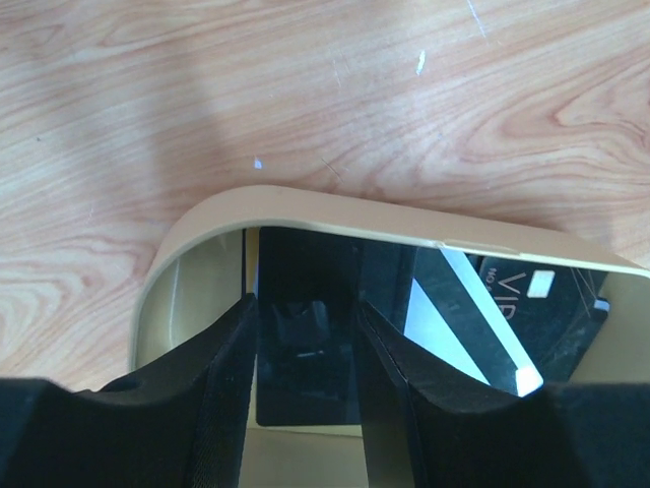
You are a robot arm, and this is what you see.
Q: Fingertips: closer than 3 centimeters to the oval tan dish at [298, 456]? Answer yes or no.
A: No.
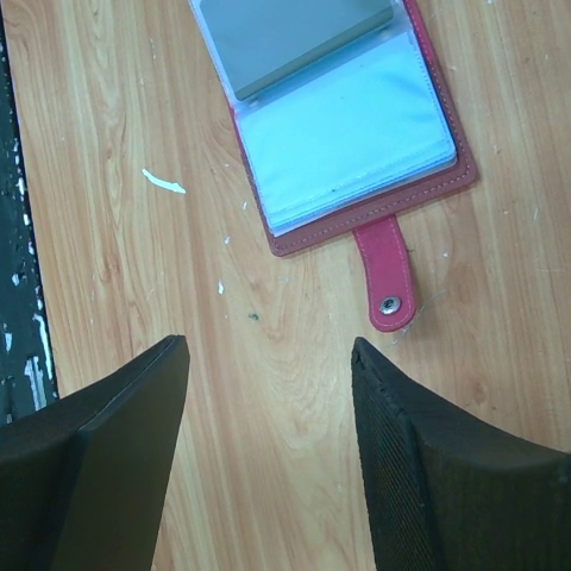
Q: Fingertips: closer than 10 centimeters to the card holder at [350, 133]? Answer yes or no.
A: No.
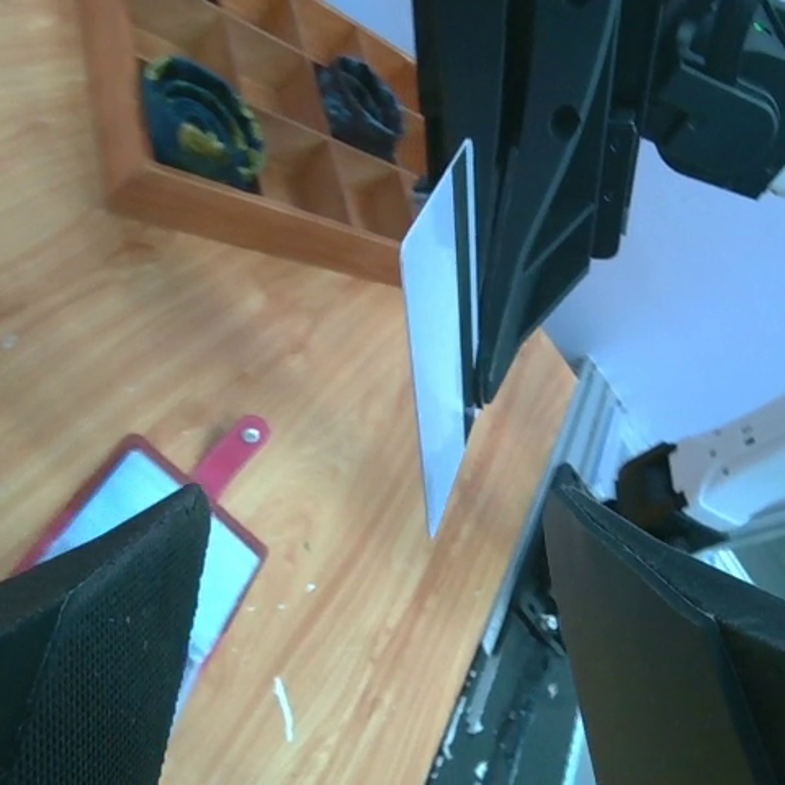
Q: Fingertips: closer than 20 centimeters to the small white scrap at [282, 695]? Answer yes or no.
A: No.
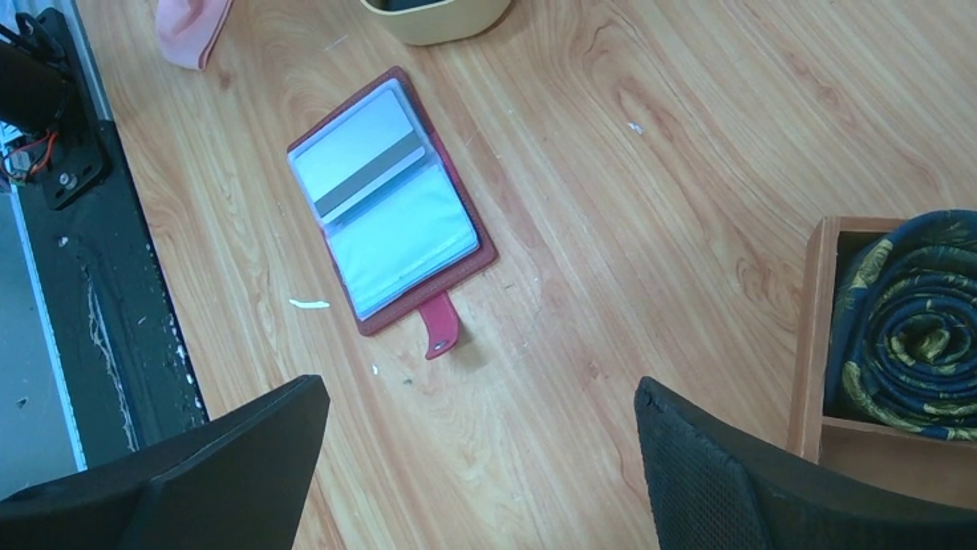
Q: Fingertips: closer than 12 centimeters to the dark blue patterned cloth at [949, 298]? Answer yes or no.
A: No.
